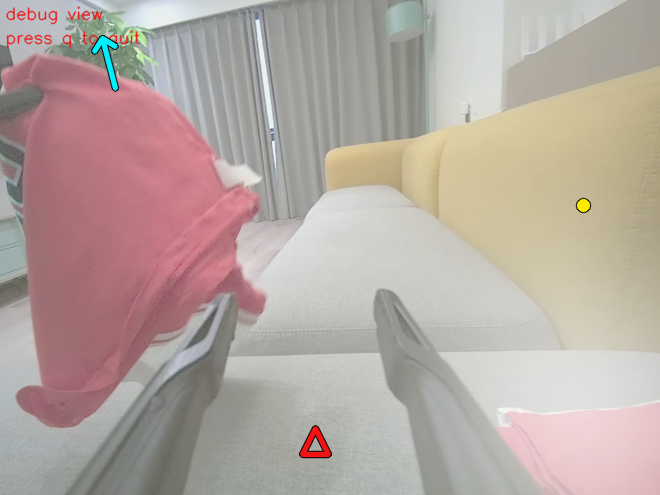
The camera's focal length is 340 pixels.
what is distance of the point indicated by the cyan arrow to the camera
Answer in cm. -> 262.0
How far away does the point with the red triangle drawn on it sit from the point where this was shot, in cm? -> 26.6
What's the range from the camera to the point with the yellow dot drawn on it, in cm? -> 51.8
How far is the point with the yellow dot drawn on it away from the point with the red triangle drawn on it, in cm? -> 50.2
